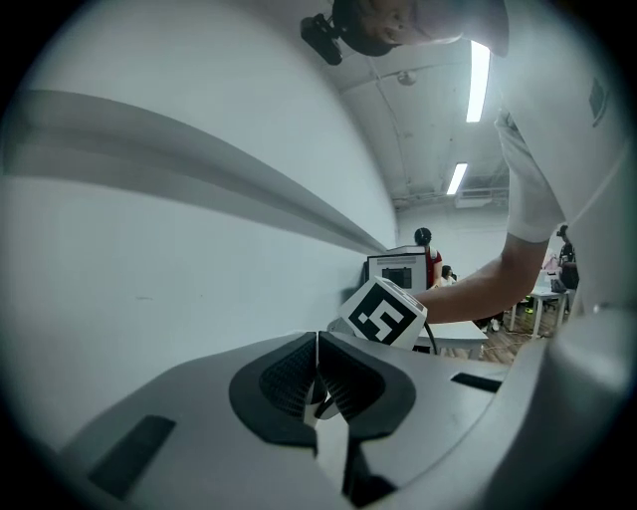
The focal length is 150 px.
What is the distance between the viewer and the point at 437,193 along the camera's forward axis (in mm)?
3252

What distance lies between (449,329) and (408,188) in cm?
357.1

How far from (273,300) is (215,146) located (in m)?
0.621

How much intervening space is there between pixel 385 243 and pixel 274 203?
6.498 ft

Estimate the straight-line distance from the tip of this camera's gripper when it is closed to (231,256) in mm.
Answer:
518

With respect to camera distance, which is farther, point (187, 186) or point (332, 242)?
point (332, 242)

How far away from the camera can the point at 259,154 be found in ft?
1.349

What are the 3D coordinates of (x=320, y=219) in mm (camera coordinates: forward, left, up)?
(984, -5, 244)

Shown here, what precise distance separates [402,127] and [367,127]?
624 mm

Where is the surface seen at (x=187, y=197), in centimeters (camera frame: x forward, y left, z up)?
(36.4, 41.7, 18.4)

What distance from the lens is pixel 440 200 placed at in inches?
141.71

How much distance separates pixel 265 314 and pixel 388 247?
2.365 metres

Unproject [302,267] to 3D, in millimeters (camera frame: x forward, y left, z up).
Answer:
(829, 101, -63)

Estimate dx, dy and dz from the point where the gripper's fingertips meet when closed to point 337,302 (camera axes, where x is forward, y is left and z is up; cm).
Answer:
(106.3, -13.4, -31.9)

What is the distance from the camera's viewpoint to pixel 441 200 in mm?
3590

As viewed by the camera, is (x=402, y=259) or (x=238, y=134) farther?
(x=402, y=259)

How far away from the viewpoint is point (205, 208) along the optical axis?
1.371ft

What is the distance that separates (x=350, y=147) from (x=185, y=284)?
1.525m

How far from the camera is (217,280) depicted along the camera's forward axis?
0.458 meters

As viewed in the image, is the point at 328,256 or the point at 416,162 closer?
the point at 328,256

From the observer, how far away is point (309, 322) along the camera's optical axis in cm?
86.2

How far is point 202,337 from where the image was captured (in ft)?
1.294

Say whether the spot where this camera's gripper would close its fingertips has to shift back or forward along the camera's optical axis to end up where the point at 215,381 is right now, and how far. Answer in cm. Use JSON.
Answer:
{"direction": "back", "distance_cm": 6.5}

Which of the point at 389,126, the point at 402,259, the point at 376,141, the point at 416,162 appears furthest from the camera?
the point at 416,162

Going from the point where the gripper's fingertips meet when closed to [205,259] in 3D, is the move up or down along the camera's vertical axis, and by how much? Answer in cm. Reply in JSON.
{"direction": "up", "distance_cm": 4.2}

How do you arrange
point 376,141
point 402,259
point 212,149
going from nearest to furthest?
point 212,149, point 402,259, point 376,141

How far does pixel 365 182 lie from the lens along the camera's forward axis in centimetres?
148.3
